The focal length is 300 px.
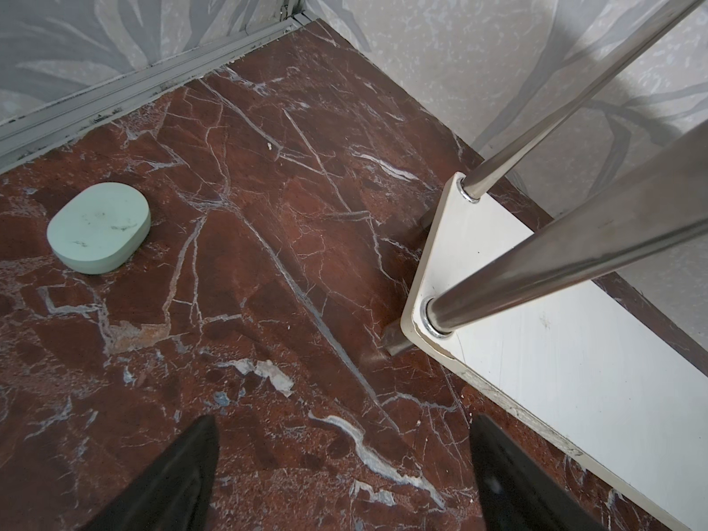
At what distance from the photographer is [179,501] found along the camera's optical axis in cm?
7.6

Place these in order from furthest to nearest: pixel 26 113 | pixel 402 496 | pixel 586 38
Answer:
pixel 586 38 → pixel 26 113 → pixel 402 496

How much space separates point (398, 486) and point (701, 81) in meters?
0.588

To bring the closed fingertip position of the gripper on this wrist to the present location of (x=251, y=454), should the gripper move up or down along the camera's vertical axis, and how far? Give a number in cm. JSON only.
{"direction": "down", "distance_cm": 6.3}

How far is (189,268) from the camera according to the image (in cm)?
22.1

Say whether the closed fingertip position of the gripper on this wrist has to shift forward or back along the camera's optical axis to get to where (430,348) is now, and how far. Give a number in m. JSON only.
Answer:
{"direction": "forward", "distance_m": 0.126}

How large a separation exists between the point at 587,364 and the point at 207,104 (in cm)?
43.6

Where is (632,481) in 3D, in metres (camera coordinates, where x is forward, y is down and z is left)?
(0.248, 0.163, -0.226)

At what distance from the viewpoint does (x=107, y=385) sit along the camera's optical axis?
0.566 feet

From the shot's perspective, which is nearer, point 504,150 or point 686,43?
point 504,150

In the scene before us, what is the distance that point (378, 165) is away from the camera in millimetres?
379

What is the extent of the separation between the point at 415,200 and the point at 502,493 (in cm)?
33.6

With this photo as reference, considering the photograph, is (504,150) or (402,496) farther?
(504,150)

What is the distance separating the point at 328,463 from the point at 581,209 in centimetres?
20.9

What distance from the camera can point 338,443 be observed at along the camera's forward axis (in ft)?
0.713

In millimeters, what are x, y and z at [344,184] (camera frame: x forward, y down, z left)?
(336, -85, 12)

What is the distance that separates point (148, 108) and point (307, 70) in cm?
21.5

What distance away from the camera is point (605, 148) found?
1.580 ft

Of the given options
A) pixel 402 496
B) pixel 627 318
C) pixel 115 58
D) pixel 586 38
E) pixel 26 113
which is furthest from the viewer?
pixel 586 38

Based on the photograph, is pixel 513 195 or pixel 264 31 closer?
pixel 264 31

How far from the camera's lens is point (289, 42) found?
0.406 meters

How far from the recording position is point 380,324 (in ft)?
0.912

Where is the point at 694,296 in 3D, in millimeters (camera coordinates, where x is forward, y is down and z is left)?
(575, 54, -636)

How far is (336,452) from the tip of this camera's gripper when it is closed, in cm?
14.2

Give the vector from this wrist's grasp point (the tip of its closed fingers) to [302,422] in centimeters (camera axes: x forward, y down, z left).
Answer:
(11.8, 5.4, 3.3)

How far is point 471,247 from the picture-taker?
281 mm

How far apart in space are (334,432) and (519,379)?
0.148 metres
